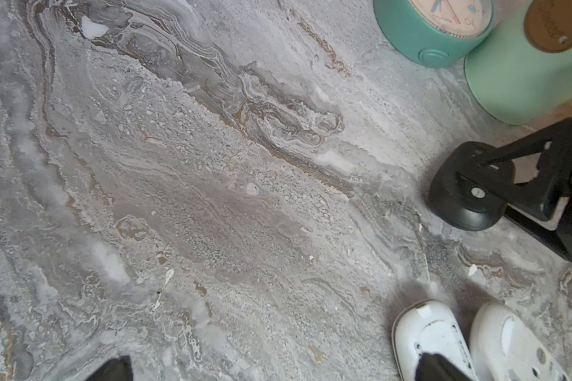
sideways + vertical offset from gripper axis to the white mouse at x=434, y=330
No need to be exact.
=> Right: 0.12 m, down: 0.09 m
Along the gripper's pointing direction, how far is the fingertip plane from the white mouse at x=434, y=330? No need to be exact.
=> About 0.09 m
